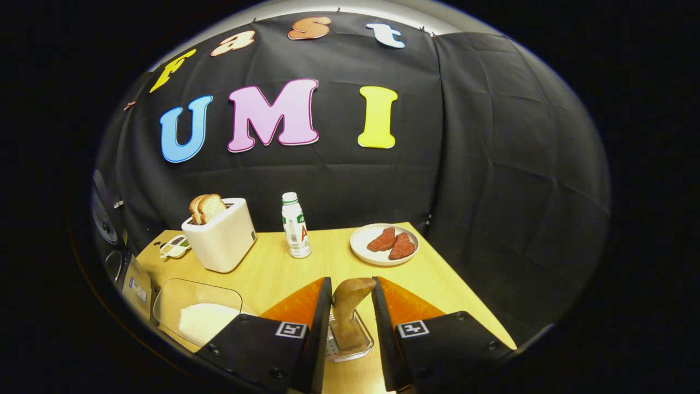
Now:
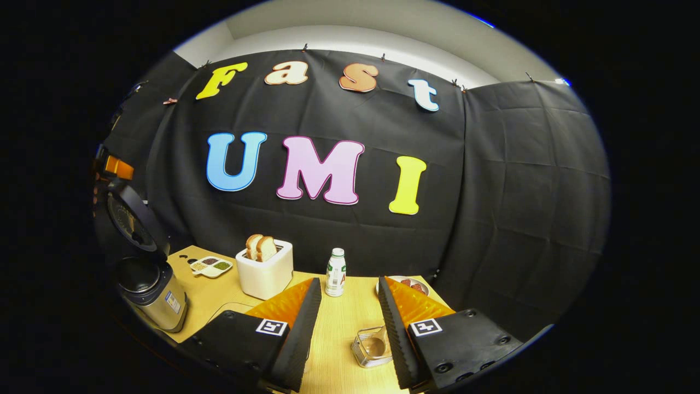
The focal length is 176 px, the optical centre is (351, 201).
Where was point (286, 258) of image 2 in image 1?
[237, 216]
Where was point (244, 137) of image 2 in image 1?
[191, 105]
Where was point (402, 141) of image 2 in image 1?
[365, 73]
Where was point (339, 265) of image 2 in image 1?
[293, 214]
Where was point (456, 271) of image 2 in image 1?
[452, 216]
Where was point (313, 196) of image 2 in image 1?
[266, 141]
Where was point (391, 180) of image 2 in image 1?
[356, 112]
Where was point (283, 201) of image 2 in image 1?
[236, 156]
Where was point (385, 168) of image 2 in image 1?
[346, 100]
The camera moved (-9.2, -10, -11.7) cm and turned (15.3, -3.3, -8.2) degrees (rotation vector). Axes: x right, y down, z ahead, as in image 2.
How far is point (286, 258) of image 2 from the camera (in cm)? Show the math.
Match in image 1: (237, 216)
Lens distortion: too large to triangulate
Depth by eye: about 53.7 cm
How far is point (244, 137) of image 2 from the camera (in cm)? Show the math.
Match in image 1: (191, 105)
Lens distortion: too large to triangulate
Depth by eye: about 67.1 cm
